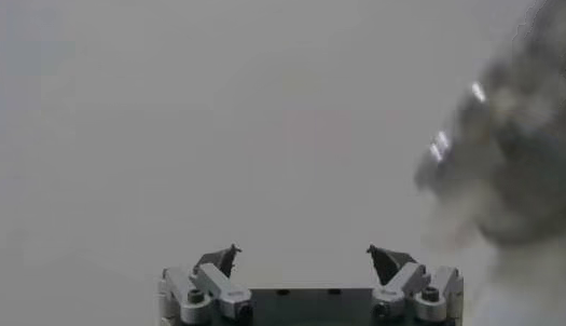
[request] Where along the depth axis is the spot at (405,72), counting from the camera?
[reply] 47.5 cm.
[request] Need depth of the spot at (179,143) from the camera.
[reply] 50.0 cm.
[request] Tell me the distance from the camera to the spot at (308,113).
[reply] 48.6 cm.
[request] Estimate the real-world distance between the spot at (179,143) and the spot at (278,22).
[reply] 22.0 cm.
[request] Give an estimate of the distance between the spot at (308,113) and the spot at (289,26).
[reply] 12.8 cm.
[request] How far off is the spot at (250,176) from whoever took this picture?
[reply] 48.6 cm.
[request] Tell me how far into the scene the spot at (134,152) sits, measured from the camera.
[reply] 50.4 cm.
